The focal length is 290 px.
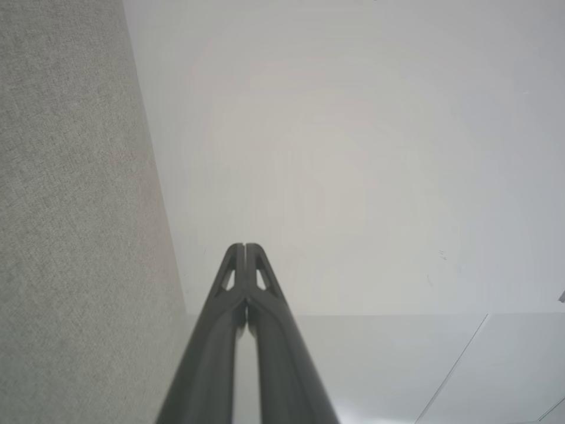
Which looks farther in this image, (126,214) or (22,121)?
(126,214)

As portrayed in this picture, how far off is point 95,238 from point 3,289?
0.087 m

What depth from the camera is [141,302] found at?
30.8cm

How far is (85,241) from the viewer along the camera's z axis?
8.02 inches

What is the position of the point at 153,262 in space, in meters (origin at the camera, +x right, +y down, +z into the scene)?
(-0.169, 0.067, 0.358)

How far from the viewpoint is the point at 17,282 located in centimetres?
14.1

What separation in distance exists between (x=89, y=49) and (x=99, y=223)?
0.479 feet

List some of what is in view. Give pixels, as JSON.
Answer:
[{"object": "white wall", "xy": [344, 146]}]

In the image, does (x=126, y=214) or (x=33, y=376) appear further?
(x=126, y=214)

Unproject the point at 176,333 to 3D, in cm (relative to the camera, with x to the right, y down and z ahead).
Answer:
(-18.3, 21.1, 47.4)

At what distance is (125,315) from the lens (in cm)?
26.4

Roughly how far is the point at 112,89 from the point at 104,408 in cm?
29.4

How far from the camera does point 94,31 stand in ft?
0.763

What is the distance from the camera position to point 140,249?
31.5 cm

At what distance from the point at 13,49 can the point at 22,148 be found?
0.055 metres

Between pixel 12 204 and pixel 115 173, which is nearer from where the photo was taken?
pixel 12 204

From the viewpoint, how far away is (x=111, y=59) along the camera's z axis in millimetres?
267

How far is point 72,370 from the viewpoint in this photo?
0.596 ft
